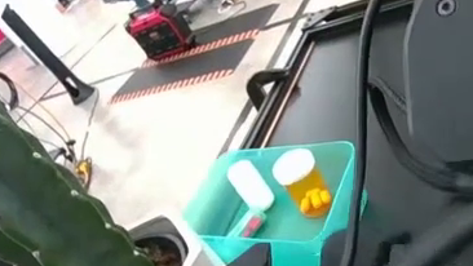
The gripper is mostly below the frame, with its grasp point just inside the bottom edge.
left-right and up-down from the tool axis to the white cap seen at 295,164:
Left: 1 centimeter, then down: 8 centimeters
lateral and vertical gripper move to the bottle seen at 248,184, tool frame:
Left: 7 centimeters, down: 11 centimeters
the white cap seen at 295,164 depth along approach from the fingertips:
35 centimeters
